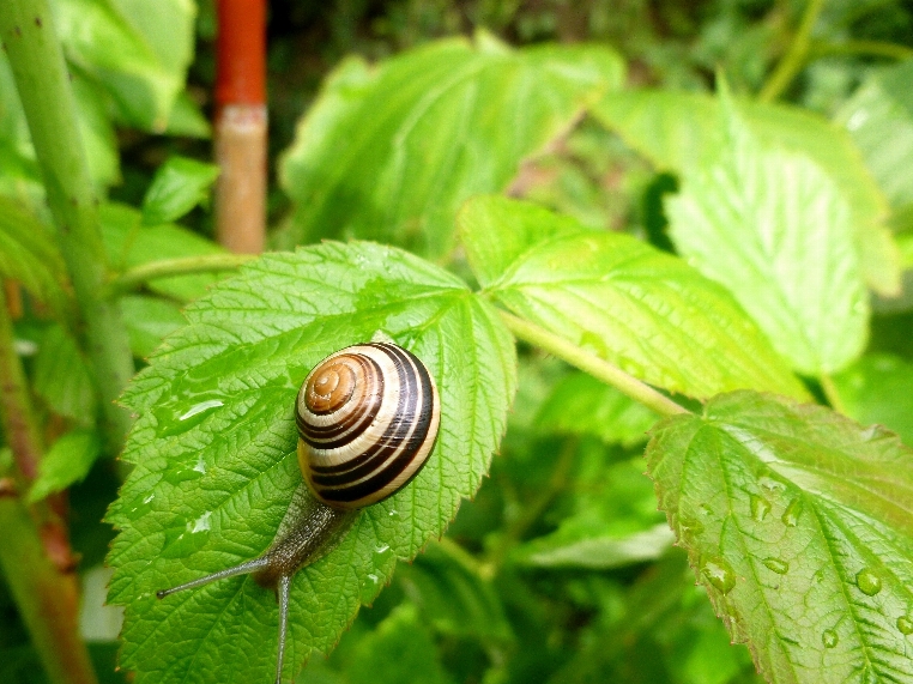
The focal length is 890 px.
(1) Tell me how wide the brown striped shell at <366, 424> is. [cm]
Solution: ~1.8 cm.
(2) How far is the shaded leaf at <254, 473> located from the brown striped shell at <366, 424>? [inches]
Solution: ~0.8 in.
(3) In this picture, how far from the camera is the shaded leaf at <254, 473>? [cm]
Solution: ~10.7 cm.
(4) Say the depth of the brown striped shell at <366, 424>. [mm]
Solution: ~122 mm.
